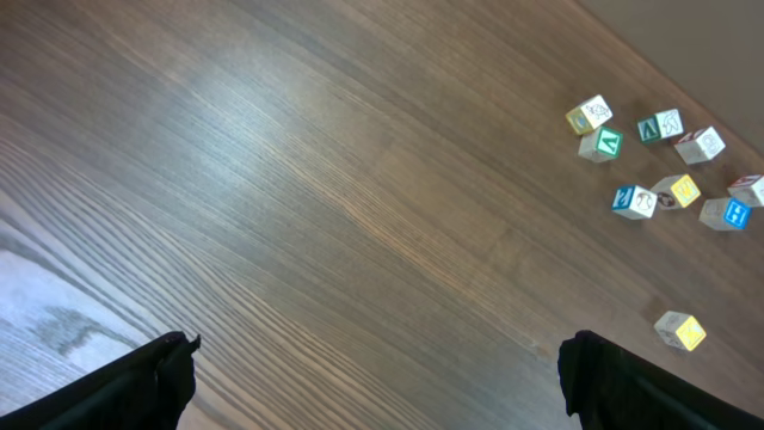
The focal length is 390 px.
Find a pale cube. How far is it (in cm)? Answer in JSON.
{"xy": [681, 330], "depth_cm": 43.8}
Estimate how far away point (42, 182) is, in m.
0.380
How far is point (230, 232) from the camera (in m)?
0.402
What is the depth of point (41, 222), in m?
0.377
